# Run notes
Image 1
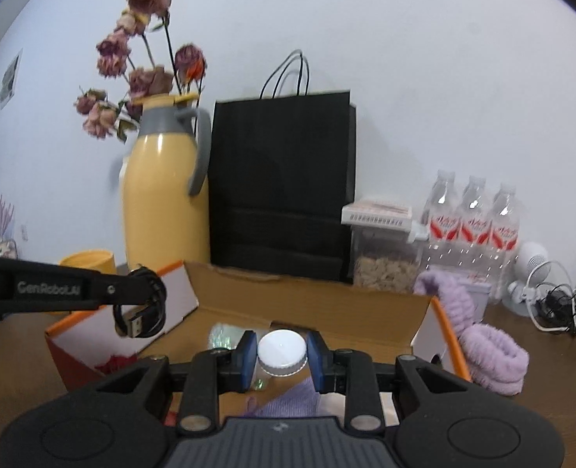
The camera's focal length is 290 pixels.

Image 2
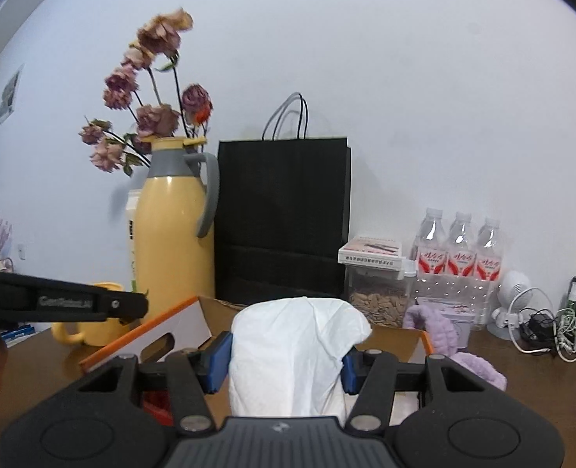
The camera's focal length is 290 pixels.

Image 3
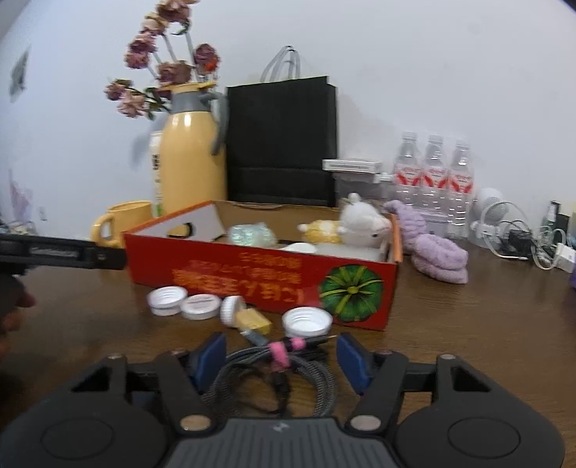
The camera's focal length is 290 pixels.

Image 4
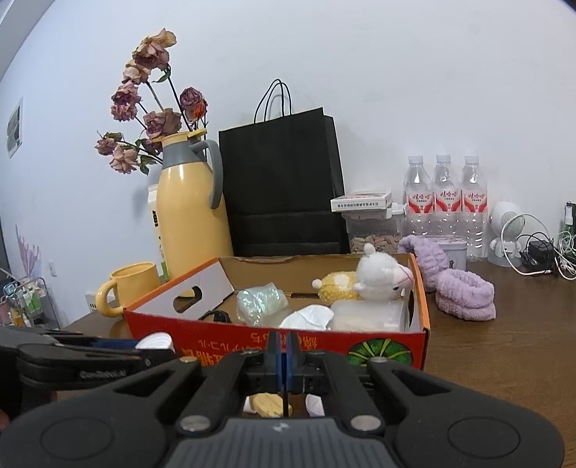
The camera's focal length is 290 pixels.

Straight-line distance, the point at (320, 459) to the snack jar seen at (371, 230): 0.508 m.
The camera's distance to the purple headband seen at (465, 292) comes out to 0.309 m.
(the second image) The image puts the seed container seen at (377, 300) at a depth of 0.453 m.
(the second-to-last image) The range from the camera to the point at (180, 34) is 0.457 m.
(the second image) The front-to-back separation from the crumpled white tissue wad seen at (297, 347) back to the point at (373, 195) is 0.455 m.
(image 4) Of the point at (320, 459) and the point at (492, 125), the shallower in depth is the point at (320, 459).
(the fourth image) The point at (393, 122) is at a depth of 0.582 m.
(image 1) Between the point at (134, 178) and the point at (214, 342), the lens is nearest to the point at (214, 342).
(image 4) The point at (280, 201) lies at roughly 0.597 m from the camera.
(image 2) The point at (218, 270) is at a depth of 0.561 m.
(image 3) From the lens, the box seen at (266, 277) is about 0.276 m away.
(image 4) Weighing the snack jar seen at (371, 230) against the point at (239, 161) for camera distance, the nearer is the snack jar seen at (371, 230).
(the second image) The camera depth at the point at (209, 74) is 0.633 m.
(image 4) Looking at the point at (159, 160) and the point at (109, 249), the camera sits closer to the point at (159, 160).
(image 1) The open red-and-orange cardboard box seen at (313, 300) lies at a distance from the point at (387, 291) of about 0.089 m.
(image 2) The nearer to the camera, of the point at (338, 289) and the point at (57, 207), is the point at (338, 289).
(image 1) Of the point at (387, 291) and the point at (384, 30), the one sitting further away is the point at (384, 30).
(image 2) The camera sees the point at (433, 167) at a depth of 0.518 m.
